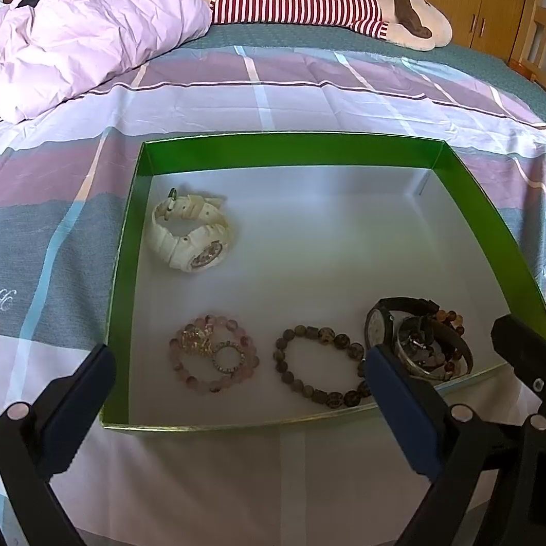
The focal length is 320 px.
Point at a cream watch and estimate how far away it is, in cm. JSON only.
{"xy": [190, 240], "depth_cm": 21.3}
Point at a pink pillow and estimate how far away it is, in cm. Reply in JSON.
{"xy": [75, 39], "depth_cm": 41.0}
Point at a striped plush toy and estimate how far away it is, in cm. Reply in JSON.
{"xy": [316, 3], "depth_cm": 69.1}
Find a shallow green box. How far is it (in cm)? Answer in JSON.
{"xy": [124, 260], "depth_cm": 17.5}
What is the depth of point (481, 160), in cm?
35.0
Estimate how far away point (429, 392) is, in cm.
6.9
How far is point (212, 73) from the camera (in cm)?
48.5
